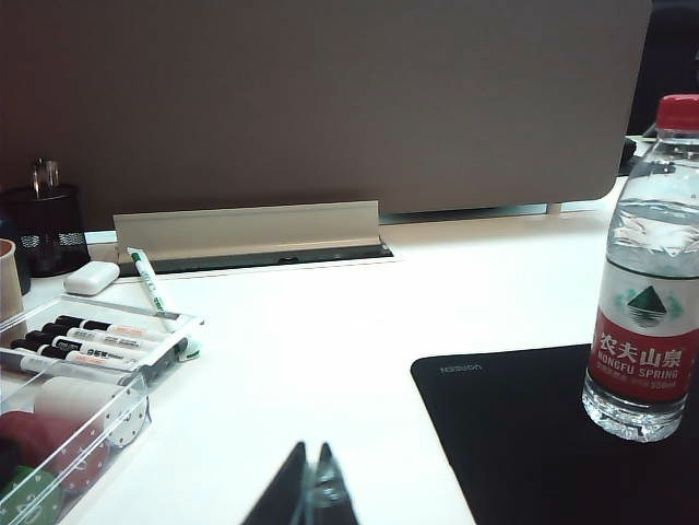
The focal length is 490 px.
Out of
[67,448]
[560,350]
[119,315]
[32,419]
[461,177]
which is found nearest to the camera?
[67,448]

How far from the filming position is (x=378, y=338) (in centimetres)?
47.4

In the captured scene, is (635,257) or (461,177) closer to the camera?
(635,257)

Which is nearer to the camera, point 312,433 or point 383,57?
point 312,433

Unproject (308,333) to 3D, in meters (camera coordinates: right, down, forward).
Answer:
(-0.049, 0.068, 0.484)

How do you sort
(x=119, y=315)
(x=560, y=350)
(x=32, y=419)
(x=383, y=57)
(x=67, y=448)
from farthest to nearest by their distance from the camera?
(x=383, y=57) → (x=119, y=315) → (x=560, y=350) → (x=32, y=419) → (x=67, y=448)

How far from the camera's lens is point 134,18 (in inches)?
23.94

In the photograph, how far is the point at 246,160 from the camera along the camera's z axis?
0.701 metres

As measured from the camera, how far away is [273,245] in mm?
711

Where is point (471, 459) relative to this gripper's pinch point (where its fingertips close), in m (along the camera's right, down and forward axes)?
(0.083, 0.090, 0.231)

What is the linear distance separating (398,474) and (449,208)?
537 mm

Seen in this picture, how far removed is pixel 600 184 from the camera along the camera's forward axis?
2.712 ft

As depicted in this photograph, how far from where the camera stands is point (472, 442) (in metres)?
0.341

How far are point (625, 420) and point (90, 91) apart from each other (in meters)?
0.680

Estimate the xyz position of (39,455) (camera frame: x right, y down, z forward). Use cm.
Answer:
(-18.7, 11.2, 29.1)

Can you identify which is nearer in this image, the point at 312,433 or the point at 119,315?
the point at 312,433

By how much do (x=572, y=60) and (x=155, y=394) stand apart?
706 mm

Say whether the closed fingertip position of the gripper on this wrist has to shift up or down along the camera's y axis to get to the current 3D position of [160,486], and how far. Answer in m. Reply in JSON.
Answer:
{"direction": "down", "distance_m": 0.102}

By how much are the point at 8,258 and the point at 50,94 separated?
11.01 inches

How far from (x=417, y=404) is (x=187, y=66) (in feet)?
1.698

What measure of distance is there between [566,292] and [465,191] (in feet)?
0.900

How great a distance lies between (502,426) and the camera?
355 mm

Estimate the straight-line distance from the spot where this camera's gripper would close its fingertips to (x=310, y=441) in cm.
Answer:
26.8

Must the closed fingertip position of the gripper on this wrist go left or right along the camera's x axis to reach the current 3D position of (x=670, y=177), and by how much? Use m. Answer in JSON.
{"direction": "right", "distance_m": 0.186}

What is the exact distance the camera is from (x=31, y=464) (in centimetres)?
28.6

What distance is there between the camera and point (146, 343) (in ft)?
1.417

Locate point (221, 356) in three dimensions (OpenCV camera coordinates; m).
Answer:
(-0.125, 0.083, 0.449)
